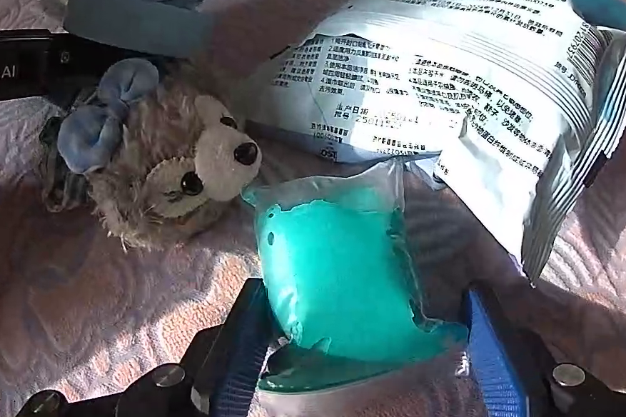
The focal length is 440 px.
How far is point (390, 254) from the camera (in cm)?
10.6
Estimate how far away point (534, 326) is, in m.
0.121
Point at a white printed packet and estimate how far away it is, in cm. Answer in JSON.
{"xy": [498, 81], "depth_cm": 10.6}
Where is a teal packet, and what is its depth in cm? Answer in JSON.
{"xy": [343, 290], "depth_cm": 10.1}
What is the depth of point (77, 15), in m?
0.121
